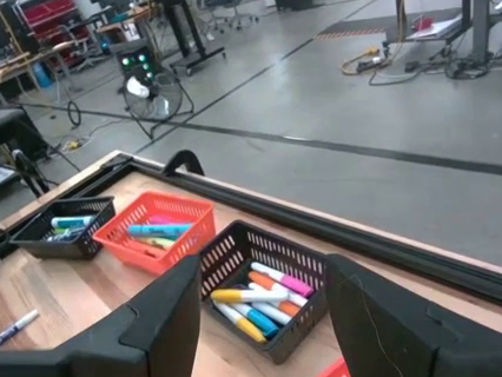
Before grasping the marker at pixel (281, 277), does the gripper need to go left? no
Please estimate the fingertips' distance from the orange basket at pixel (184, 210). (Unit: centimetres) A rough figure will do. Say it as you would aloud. forty-four centimetres
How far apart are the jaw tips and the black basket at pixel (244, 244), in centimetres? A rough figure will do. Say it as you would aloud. thirty-five centimetres
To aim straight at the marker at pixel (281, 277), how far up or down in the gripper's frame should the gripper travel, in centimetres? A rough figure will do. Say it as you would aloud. seventeen centimetres down
